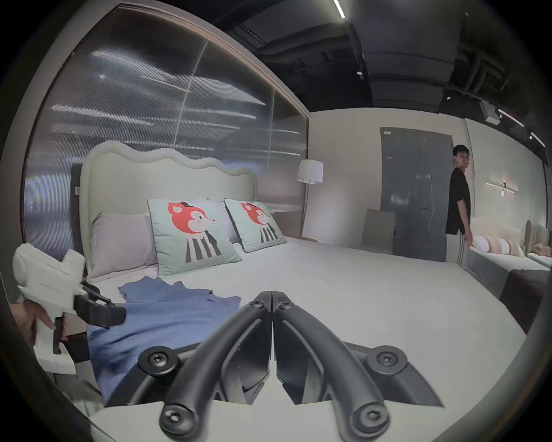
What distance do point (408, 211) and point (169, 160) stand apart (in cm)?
310.5

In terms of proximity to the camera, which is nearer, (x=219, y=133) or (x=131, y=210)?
(x=131, y=210)

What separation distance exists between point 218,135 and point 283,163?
3.922 feet

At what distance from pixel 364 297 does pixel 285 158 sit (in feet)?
7.227

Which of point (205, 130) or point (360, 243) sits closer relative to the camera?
point (205, 130)

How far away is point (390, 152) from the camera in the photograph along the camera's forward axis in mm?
2143

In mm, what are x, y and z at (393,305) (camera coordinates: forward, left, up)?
(421, -406, -287)

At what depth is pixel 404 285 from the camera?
0.546 meters

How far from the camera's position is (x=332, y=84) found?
2469 millimetres

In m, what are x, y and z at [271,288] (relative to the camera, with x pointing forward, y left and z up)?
(0.562, 0.016, -0.242)

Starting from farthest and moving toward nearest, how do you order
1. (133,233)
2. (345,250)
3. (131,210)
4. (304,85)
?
(304,85) > (345,250) > (131,210) > (133,233)

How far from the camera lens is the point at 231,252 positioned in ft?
2.594

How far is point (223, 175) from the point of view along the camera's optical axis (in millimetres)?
1334

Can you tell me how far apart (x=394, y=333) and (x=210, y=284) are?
61.7 centimetres

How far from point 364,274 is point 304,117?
10.129ft

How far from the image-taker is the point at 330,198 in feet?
9.012

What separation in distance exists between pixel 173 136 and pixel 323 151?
8.349 feet

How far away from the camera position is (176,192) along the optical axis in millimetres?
980

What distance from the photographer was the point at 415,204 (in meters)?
2.003

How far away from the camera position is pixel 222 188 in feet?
4.347

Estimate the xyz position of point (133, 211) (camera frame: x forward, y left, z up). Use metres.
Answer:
(0.712, 0.828, 0.060)

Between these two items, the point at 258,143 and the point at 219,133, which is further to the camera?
the point at 258,143

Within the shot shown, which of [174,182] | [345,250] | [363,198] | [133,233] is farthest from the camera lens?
[363,198]
